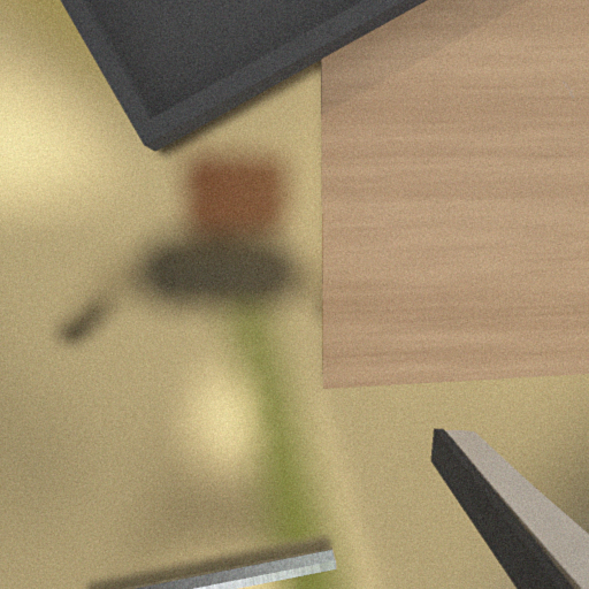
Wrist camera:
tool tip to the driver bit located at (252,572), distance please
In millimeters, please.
Close to 70 millimeters.
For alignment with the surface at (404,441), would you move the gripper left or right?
Easy: right.
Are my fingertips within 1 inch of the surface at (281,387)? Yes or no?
No.
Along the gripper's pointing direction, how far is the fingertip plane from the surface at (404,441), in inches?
The surface at (404,441): 1.5 inches.
